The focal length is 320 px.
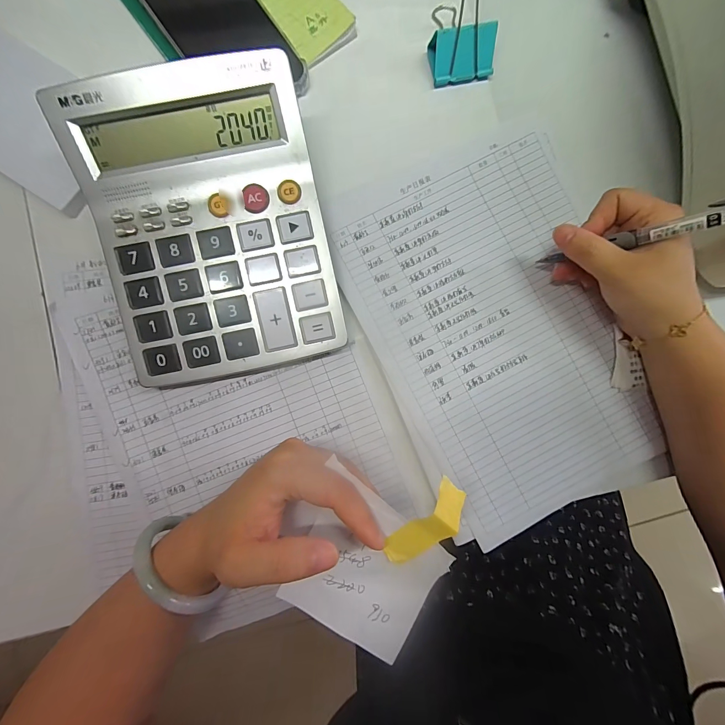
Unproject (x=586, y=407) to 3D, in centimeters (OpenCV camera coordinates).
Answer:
(18.3, 3.7, 26.2)

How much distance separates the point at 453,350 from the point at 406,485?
0.115 m

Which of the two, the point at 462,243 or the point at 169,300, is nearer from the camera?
the point at 169,300

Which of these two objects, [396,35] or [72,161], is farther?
[396,35]

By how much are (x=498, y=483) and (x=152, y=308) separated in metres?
0.294

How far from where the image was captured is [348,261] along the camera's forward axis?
0.853ft

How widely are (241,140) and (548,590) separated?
49.6 cm

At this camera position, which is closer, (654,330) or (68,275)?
(654,330)

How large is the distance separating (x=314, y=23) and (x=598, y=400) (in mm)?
391

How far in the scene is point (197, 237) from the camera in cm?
23.0

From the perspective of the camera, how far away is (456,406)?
257mm

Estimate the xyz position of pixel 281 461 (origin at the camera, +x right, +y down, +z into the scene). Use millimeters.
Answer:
(-44, 54, 174)

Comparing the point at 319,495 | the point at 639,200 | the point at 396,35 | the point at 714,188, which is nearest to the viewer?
the point at 319,495

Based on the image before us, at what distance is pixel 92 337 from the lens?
0.821ft

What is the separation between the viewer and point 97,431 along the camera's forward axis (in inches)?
9.83

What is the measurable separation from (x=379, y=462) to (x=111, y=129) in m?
0.298

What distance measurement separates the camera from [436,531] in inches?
7.13

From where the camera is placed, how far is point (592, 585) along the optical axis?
0.357 metres

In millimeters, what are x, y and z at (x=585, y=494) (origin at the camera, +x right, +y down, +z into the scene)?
(180, 107, 260)

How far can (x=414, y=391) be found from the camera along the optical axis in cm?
25.6

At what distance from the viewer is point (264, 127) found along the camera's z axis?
222 millimetres

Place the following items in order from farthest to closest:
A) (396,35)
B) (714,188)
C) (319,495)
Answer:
(396,35)
(714,188)
(319,495)

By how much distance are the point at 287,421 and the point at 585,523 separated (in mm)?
414
